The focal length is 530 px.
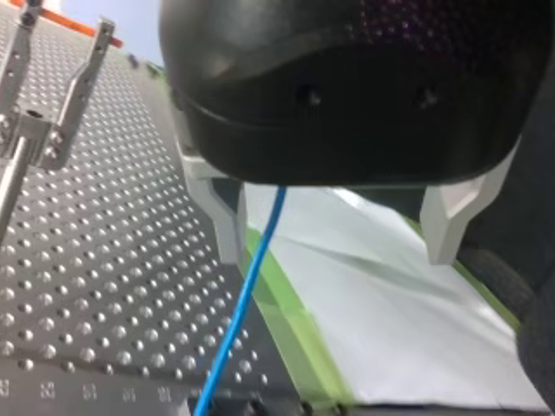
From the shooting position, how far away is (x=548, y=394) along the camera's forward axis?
21.14 inches

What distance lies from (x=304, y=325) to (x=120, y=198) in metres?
0.184

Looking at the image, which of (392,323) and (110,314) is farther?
(392,323)

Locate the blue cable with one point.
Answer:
[248, 281]

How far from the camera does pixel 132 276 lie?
0.360 m

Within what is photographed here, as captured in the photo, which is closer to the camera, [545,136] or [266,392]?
[266,392]

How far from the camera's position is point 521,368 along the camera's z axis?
0.580m

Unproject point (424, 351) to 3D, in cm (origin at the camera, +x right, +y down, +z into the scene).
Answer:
(13.8, 13.5, 48.8)

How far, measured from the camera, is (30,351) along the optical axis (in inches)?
10.56

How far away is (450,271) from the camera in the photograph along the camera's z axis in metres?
0.747

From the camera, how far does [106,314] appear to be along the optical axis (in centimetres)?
31.6

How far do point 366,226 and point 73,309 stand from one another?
514 mm

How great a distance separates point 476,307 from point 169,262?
1.492 feet

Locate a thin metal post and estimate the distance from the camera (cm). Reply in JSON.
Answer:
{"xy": [28, 137], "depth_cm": 20.8}

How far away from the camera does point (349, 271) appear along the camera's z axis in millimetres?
559

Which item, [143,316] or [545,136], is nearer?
[143,316]

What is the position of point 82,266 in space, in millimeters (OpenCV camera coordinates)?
(-125, 38, 344)

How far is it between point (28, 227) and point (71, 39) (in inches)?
19.70

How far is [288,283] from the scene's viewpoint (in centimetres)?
46.1
